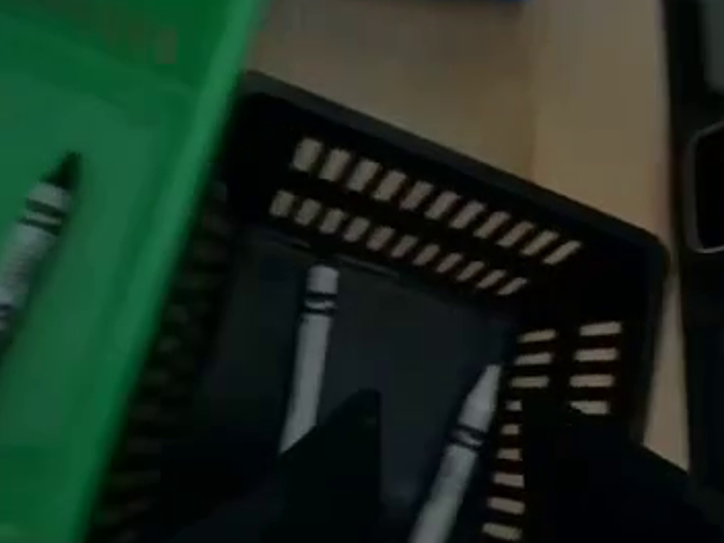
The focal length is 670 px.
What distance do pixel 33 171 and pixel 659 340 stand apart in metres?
0.160

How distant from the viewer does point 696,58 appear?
0.247 m

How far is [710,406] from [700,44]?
0.136 metres

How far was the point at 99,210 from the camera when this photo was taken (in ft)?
0.571

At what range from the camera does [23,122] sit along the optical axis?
6.88 inches

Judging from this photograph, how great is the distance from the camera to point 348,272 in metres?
0.188

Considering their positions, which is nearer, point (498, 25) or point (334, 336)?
point (334, 336)

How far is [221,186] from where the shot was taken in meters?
0.163

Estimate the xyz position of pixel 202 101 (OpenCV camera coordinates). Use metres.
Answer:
(-0.031, -0.033, 0.132)

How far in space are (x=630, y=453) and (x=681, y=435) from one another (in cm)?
15.3

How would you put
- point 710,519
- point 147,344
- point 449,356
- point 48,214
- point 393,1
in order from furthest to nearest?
point 393,1, point 449,356, point 48,214, point 147,344, point 710,519

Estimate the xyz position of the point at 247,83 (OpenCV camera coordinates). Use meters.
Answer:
(-0.023, -0.038, 0.139)

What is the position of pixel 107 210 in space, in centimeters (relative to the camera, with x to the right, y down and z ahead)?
(-6.5, -1.5, 17.5)

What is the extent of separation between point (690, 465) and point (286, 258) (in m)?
0.146

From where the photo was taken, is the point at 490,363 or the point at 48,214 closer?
the point at 48,214

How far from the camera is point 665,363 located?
0.705ft

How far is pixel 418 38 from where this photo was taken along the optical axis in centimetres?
21.6

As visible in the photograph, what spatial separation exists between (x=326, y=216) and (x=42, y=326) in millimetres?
74

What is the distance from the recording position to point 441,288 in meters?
0.191

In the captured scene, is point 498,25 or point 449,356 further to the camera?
point 498,25

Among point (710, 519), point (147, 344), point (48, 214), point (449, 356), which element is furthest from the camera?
point (449, 356)

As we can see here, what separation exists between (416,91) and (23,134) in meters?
0.111

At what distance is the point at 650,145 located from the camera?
233mm
